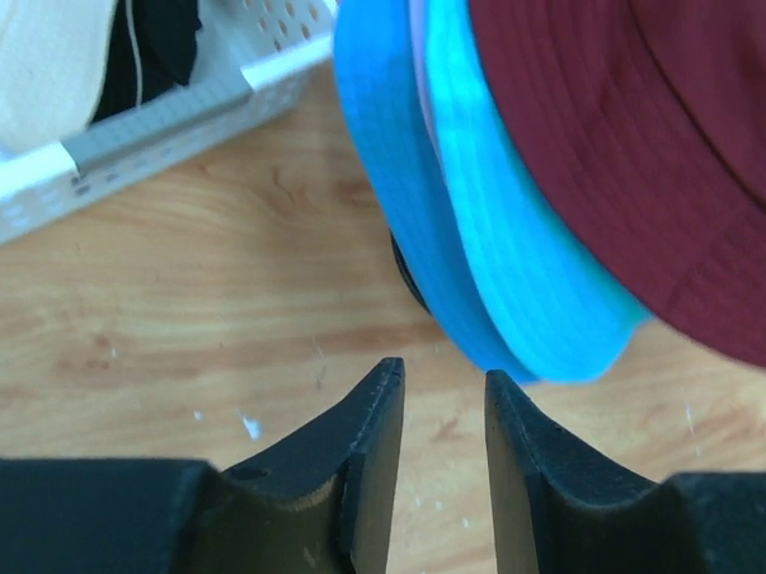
Measuring the gap starting at the gripper and ending at the dark red hat near column 727, row 123, which direction would the ruler point, from the camera's view, left or right? -> right
Approaching the dark red hat near column 727, row 123 to sweep it apart from the beige hat near column 8, row 56: come at it from the right or left, in camera terms? -> left
Which edge of the beige hat near column 8, row 56, right or left as the camera sees it, should a person grab to hold it at the end nearest the gripper? -> right
